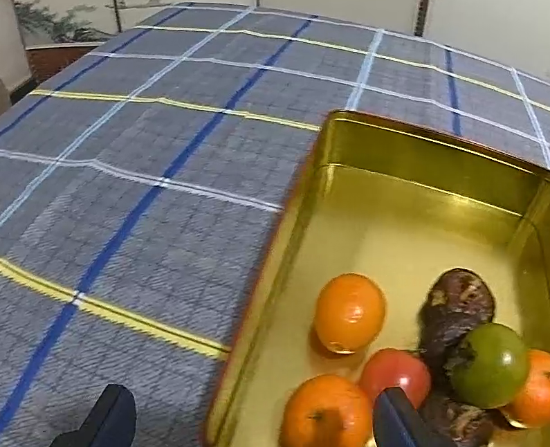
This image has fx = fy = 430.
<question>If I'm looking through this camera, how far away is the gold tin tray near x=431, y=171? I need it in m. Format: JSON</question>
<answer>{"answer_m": 0.293}</answer>
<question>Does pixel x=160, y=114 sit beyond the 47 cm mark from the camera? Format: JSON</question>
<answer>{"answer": false}</answer>
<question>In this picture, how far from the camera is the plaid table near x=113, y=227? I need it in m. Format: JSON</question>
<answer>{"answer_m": 0.263}</answer>
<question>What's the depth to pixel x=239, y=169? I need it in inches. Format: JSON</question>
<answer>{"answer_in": 12.2}</answer>
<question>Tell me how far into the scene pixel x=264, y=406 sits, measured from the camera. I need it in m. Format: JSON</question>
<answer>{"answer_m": 0.183}</answer>
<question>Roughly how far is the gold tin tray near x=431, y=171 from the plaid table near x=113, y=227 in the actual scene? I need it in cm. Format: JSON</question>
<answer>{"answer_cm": 22.4}</answer>
